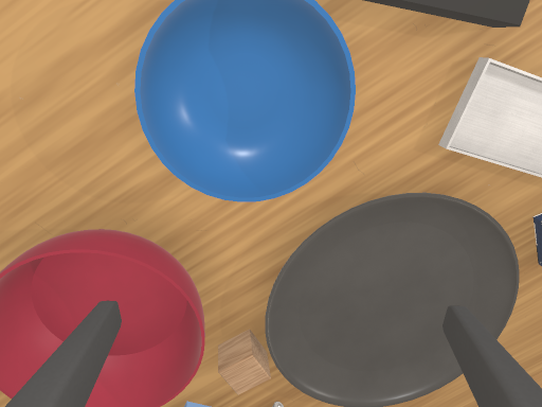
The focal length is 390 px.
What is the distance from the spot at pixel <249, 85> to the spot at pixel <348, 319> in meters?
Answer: 0.22 metres
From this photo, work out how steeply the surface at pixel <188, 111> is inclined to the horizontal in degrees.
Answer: 33 degrees
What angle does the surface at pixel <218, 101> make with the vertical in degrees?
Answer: 90 degrees
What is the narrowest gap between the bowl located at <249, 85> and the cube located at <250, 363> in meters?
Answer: 0.14 metres
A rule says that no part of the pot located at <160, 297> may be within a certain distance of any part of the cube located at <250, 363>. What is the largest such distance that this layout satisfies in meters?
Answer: 0.03 metres
